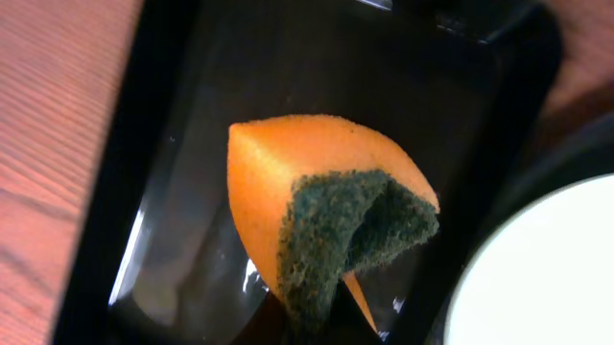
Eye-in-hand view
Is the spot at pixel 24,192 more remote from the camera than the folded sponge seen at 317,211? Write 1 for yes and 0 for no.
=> 1
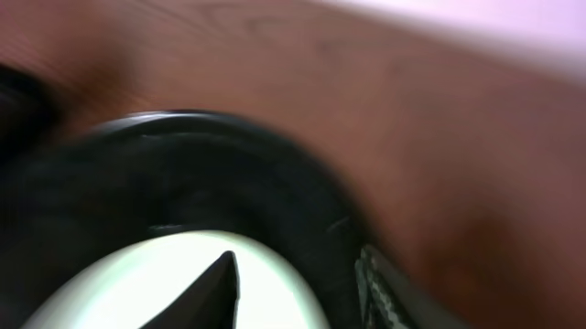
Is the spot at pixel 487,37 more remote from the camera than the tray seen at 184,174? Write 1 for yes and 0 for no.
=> 1
